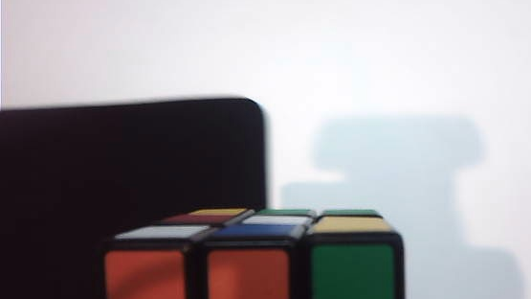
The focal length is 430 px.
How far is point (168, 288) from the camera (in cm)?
8.2
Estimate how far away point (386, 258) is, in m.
0.08
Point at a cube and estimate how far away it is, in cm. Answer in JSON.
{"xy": [354, 253], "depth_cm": 8.1}
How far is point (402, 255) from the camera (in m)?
0.08
